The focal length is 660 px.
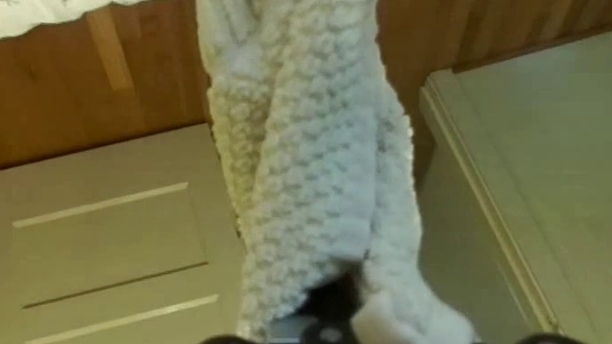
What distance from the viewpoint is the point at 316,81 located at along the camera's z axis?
5.78 inches

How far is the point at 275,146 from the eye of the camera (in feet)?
0.488

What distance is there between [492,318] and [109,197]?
3.821 ft

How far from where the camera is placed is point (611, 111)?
2047 millimetres

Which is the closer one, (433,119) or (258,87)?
(258,87)

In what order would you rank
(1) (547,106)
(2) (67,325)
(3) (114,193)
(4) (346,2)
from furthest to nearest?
1. (1) (547,106)
2. (3) (114,193)
3. (2) (67,325)
4. (4) (346,2)

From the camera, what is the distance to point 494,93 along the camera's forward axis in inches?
82.10

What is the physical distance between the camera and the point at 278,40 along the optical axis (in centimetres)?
15.6

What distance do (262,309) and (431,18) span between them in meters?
1.830

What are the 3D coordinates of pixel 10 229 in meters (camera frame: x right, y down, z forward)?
(-0.805, 0.154, 1.724)

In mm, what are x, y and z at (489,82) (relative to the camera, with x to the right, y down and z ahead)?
(549, -267, 2107)

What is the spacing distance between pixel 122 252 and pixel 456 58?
3.754 ft

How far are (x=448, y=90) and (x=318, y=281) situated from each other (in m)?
2.010

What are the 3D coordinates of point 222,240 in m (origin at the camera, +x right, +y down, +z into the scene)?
(-0.222, 0.182, 1.727)

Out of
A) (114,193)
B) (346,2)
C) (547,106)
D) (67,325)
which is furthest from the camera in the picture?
(547,106)

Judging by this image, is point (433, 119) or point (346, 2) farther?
point (433, 119)

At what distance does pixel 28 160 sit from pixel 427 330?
1.830 m

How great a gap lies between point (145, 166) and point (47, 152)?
273 millimetres

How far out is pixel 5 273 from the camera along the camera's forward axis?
5.434ft

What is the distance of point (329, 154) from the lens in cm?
14.7

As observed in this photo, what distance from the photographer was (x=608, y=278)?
1.751 metres

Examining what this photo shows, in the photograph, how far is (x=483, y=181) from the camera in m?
1.912

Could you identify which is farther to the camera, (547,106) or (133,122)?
(547,106)
